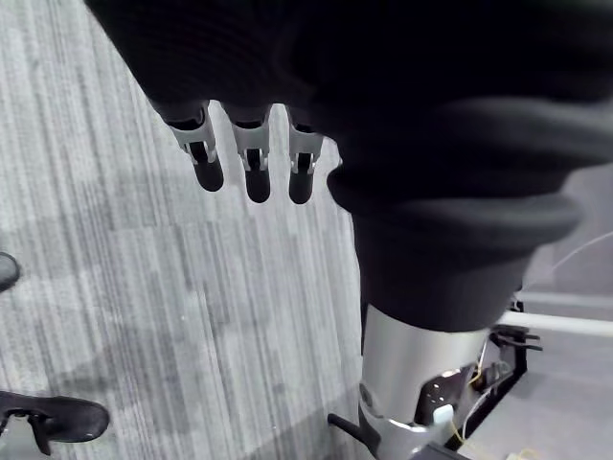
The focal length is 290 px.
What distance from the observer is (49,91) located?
49.9 cm

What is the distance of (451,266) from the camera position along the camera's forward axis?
2.24 inches

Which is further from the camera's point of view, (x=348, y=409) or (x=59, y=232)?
(x=348, y=409)

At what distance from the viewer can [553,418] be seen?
1.093 metres

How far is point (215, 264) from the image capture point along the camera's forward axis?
0.666 m

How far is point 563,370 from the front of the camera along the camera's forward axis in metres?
1.321

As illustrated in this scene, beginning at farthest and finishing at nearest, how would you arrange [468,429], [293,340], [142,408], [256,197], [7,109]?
1. [468,429]
2. [293,340]
3. [142,408]
4. [7,109]
5. [256,197]

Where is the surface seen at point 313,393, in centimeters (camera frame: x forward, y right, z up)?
(80.9, -0.1, -43.5)

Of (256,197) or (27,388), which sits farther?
(27,388)

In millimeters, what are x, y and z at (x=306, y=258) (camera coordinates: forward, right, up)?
(807, -23, -57)

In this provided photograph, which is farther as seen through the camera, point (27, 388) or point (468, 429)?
point (468, 429)

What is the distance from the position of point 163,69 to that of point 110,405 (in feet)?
2.249

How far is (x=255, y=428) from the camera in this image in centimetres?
70.9

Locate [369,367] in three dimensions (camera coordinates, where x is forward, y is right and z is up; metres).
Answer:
(0.084, 0.016, -0.038)

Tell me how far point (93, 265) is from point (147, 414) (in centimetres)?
31.2

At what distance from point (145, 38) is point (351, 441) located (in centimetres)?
105.7

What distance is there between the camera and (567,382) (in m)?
1.247

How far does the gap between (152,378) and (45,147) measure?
0.469 m

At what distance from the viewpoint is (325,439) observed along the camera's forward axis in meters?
0.826

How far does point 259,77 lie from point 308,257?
754 mm

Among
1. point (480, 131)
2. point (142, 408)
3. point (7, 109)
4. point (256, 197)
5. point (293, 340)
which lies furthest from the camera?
point (293, 340)

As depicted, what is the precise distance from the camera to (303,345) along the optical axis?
79.5cm

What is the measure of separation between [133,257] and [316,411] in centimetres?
62.7
